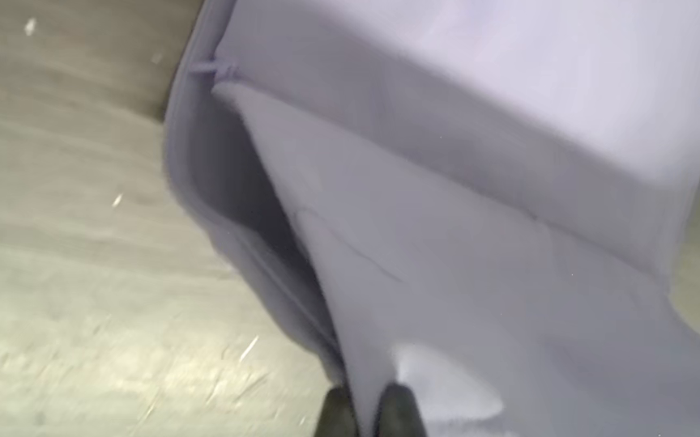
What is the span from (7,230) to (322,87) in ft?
0.375

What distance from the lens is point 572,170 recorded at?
0.321 meters

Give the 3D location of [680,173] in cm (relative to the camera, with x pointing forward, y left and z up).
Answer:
(40.7, -24.9, 3.4)

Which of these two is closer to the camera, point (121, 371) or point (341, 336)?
point (341, 336)

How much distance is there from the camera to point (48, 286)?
0.180 metres

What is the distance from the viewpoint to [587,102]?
313 millimetres

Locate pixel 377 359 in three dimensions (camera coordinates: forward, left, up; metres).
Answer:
(0.098, -0.005, -0.021)

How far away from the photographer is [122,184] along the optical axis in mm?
183

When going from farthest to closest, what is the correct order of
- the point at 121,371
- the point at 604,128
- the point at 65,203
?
1. the point at 604,128
2. the point at 121,371
3. the point at 65,203

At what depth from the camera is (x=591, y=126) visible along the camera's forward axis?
1.055ft

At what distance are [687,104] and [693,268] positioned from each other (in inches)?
5.58

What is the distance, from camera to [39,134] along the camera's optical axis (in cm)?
16.5

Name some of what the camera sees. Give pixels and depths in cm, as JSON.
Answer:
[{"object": "lavender skirt", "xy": [476, 1], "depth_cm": 24.5}]

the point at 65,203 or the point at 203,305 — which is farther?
the point at 203,305

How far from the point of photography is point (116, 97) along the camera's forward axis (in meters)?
0.174

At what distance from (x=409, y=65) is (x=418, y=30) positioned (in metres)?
0.015

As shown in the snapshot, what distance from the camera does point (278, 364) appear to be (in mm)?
242

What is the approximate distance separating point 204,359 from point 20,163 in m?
0.096
